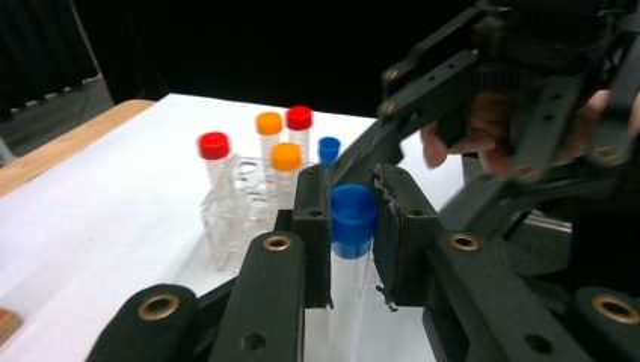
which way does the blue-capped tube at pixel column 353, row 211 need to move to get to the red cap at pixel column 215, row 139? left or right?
Left.
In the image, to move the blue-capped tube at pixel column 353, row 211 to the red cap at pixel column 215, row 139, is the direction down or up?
Up.
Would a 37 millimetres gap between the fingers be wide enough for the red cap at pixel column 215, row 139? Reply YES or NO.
YES.
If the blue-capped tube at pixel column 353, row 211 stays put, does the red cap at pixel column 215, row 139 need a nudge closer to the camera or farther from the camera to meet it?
Closer.
